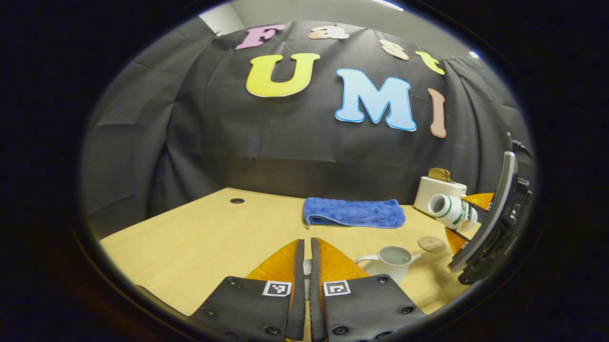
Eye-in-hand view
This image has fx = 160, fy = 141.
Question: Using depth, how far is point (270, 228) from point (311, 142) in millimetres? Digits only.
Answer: 429

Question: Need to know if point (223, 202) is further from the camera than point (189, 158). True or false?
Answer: false

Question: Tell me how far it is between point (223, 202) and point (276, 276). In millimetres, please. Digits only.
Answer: 567

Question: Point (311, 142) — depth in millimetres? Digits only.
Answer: 647

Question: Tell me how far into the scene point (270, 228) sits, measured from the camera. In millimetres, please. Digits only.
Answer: 398

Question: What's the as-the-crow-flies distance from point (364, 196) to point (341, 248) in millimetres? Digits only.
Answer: 413

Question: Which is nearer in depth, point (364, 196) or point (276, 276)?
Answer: point (276, 276)

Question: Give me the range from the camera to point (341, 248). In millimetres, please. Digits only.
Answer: 326

